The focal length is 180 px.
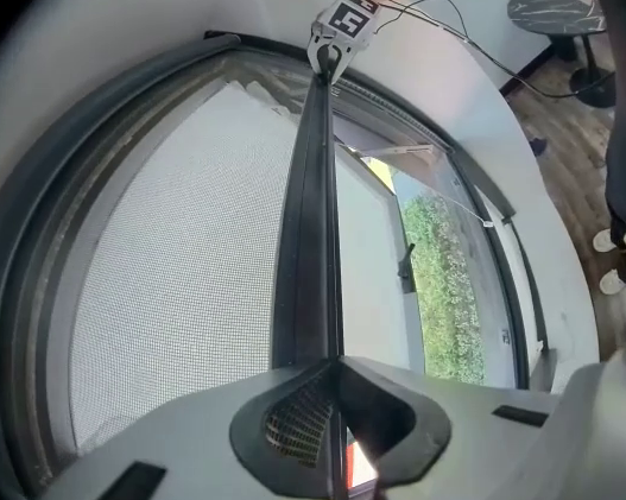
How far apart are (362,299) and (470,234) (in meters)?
0.401

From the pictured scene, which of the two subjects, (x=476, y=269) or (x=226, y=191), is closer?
(x=226, y=191)

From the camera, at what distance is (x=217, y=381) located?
7.45 inches

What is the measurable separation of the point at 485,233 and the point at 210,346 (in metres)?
0.652

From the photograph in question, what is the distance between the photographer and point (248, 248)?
0.958ft

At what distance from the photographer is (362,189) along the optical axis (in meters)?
0.636

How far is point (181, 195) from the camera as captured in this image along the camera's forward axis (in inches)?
9.80

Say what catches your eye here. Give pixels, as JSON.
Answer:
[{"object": "bar", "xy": [309, 239]}]

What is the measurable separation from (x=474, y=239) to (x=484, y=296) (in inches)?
6.87

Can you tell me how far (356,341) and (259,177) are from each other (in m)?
0.409

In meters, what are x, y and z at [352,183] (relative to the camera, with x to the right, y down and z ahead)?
(0.131, -0.233, 0.600)

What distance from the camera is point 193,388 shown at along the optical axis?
0.168m

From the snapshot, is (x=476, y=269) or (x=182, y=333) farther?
(x=476, y=269)

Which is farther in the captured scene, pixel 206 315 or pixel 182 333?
pixel 206 315

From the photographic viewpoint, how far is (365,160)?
638 millimetres

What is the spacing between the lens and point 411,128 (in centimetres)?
48.9

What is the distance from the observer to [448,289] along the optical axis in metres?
2.939

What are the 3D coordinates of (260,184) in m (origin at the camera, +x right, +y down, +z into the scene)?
(-0.106, -0.131, 0.354)
